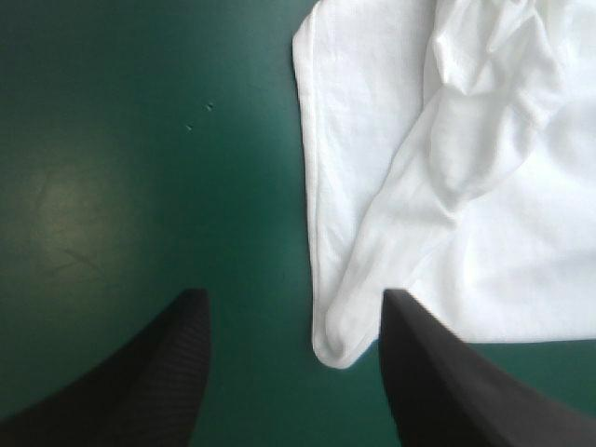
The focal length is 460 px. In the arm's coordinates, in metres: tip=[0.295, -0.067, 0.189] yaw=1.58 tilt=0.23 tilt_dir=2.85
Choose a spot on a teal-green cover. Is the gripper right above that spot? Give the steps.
Teal-green cover: pixel (113, 186)
Going straight down, the gripper lands at: (281, 232)
Offset right in the picture ≈ -0.080 m
Offset up in the picture ≈ 0.026 m
Picture right, in the arm's axes = (cos(yaw), sin(yaw)) = (cos(1.58), sin(1.58)) = (-0.009, 1.000)
Picture up, in the arm's axes = (-sin(yaw), cos(yaw)) = (-1.000, -0.009)
Move = offset right * picture right + offset up * picture up = -0.080 * (-0.009, 1.000) + 0.026 * (-1.000, -0.009) = (-0.025, -0.080) m
Goal = tip + move = (0.295, -0.067) + (-0.025, -0.080) = (0.270, -0.147) m
Length of the move = sqrt((-0.025)^2 + (-0.080)^2) = 0.084 m
Lined up (within 0.02 m)? 0.084 >= 0.02, so no
